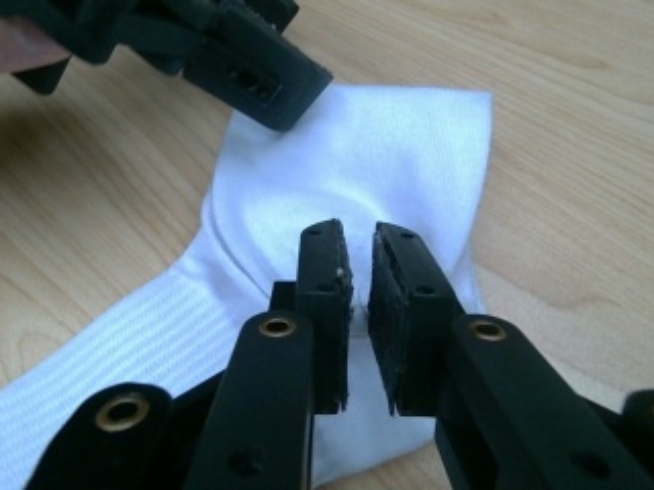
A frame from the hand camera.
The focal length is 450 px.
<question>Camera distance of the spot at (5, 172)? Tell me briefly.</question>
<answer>0.168 m.</answer>
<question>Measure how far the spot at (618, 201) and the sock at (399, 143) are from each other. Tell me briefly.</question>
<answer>approx 0.085 m</answer>
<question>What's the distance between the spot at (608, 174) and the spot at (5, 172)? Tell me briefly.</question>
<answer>Estimated: 0.222 m.</answer>
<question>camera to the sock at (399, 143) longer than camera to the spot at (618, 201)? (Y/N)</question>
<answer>N</answer>
